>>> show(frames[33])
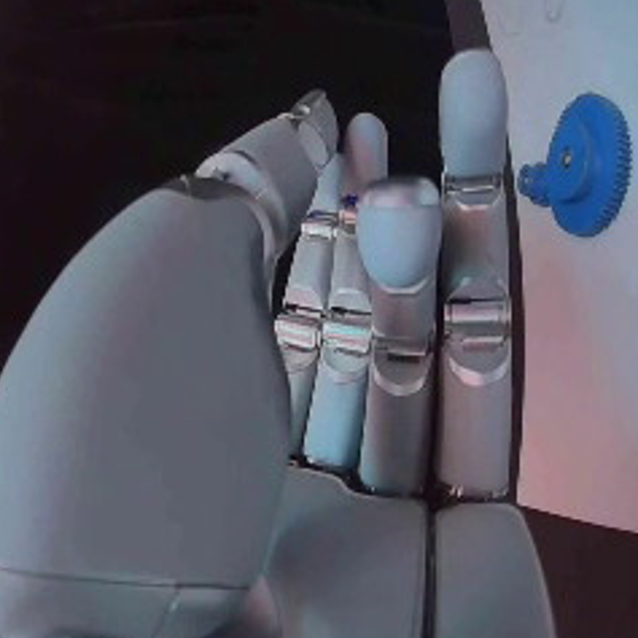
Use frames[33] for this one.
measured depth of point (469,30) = 330 millimeters
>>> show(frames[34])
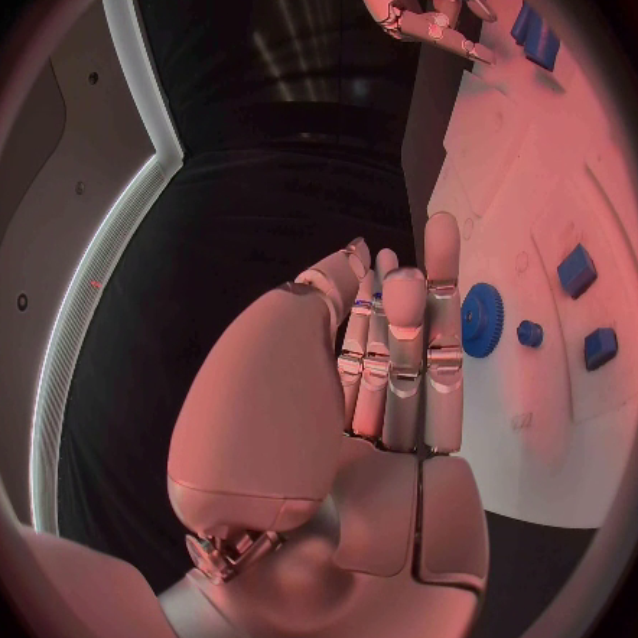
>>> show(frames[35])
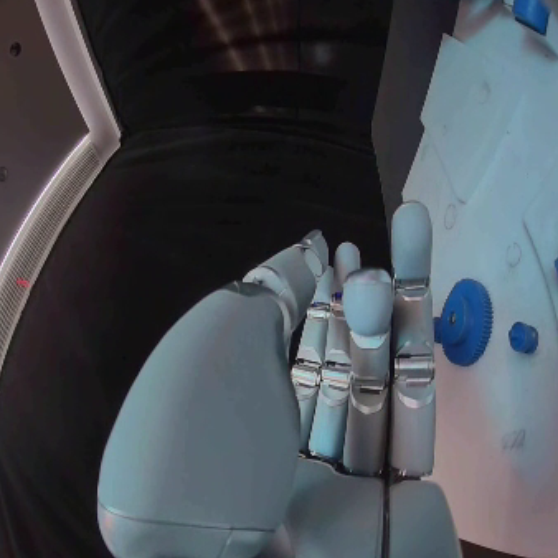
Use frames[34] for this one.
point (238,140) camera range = 1194 millimeters
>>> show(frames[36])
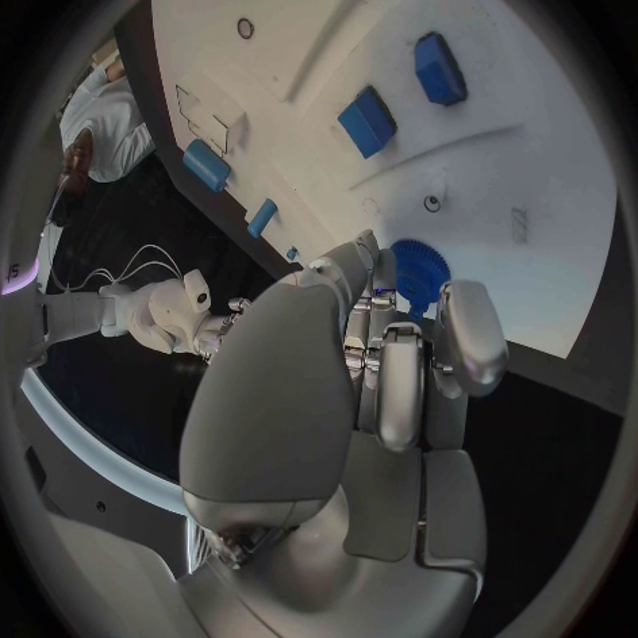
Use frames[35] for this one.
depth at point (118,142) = 1368 millimeters
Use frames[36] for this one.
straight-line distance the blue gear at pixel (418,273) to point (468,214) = 57 millimeters
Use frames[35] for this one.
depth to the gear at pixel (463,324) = 144 millimeters
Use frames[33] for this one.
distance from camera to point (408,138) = 711 millimeters
